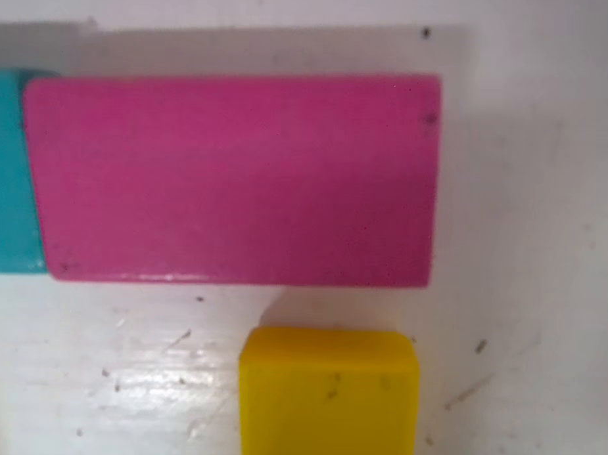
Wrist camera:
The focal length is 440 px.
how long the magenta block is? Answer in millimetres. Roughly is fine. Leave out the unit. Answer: 60
